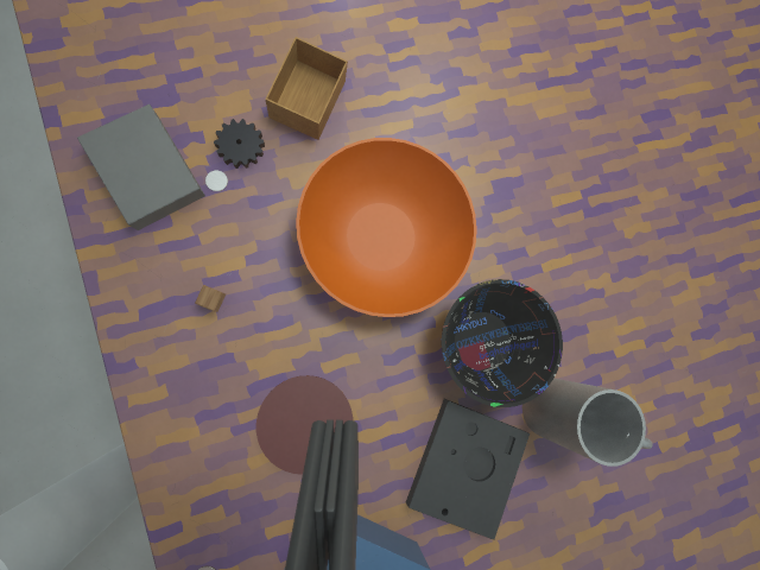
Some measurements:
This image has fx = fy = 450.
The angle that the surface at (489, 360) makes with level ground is 0 degrees.
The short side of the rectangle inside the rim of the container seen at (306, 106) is 6 cm.
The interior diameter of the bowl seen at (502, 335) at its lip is 12 cm.
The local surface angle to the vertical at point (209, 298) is 90 degrees.
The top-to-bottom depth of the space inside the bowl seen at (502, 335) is 6 cm.
